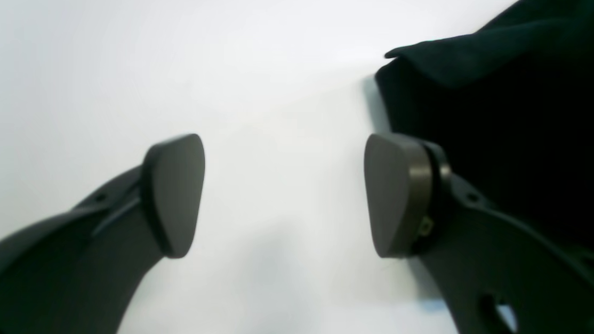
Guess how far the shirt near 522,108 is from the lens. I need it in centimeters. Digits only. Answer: 18.6
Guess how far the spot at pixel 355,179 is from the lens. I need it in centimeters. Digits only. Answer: 19.5
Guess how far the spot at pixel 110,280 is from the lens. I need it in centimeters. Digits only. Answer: 6.8
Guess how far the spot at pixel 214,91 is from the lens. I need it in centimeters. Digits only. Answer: 23.3
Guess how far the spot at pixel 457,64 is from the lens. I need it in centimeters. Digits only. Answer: 19.5
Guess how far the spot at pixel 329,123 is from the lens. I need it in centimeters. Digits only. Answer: 21.0
